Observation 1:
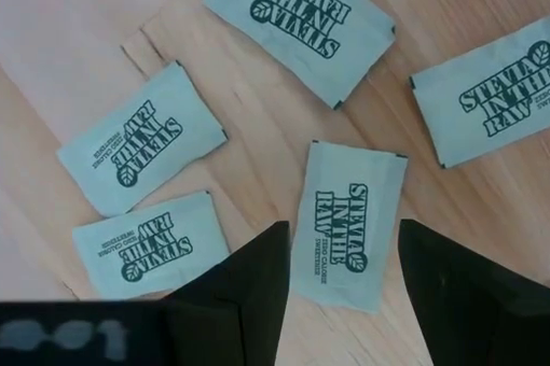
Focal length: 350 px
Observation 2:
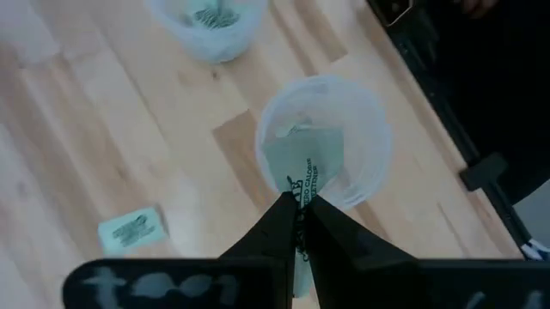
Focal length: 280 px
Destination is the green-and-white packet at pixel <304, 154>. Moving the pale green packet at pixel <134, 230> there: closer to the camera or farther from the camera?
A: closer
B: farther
A

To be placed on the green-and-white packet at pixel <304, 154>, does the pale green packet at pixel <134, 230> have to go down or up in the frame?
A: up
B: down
A

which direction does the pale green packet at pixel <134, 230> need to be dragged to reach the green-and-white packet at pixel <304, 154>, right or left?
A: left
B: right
B

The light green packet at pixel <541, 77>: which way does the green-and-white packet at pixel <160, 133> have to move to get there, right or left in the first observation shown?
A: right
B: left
A

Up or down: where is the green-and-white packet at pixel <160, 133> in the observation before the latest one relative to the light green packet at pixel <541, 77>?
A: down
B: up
A

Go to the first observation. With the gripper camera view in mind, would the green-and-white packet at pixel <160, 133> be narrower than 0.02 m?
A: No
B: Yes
A

